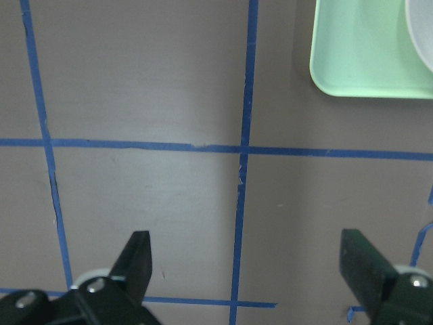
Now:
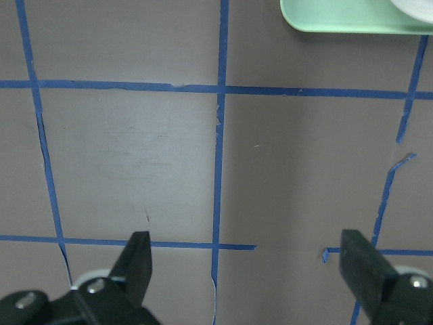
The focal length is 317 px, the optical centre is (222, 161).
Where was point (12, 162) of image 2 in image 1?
[23, 218]
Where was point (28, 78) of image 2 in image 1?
[41, 137]
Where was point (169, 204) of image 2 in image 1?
[186, 261]
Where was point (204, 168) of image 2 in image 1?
[224, 227]
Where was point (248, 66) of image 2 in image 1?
[273, 126]
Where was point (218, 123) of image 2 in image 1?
[240, 183]
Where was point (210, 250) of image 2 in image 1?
[228, 307]
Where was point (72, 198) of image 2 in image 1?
[84, 255]
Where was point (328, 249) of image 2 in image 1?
[353, 308]
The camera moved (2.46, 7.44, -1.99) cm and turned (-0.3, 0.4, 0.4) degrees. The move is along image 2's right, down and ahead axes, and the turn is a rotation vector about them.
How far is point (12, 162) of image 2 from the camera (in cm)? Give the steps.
Same point in image 1: (23, 218)
Lens distortion: small
With the camera's turn undone = (23, 218) rotated by (0.3, -0.4, -0.4) degrees = (20, 218)
Disparity in y = 218 - 162 = 56 px
Pixels from centre = 218 - 161 = 57 px
Depth = (focal length * move down - pixels from centre * move ahead) / disparity = (317 * 7.44 - 57 * (-1.99)) / 56 = (2358.48 - (-113.43)) / 56 = 2471.91 / 56 = 44.1 cm
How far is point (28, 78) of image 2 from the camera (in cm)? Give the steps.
Same point in image 1: (41, 137)
Lens distortion: small
With the camera's turn undone = (41, 137) rotated by (0.3, -0.4, -0.4) degrees = (38, 137)
Disparity in y = 137 - 78 = 59 px
Pixels from centre = 137 - 161 = -24 px
Depth = (focal length * move down - pixels from centre * move ahead) / disparity = (317 * 7.44 - (-24) * (-1.99)) / 59 = (2358.48 - 47.76) / 59 = 2310.72 / 59 = 39.2 cm
